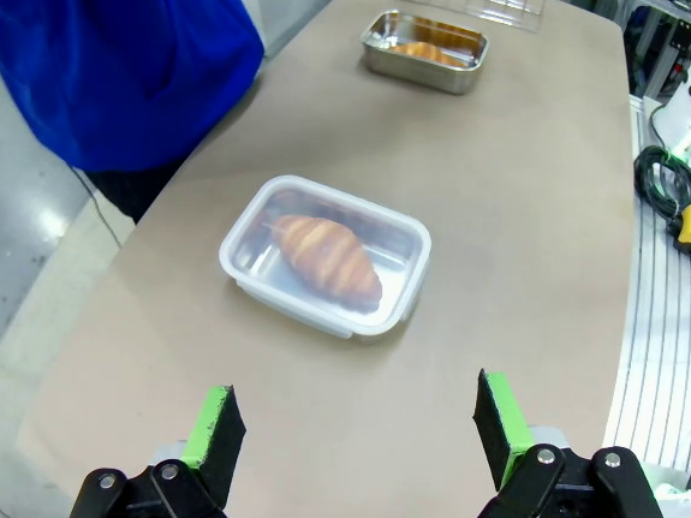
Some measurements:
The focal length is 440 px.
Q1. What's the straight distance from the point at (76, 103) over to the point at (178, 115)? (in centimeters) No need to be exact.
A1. 14 centimeters.

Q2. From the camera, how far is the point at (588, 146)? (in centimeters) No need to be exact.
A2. 56 centimeters.

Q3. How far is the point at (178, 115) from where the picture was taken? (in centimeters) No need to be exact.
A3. 52 centimeters.

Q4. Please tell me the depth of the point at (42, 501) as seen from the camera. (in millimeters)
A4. 1069 millimeters.

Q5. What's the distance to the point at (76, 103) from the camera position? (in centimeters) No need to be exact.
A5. 41 centimeters.

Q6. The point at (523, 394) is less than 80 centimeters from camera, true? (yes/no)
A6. Yes.

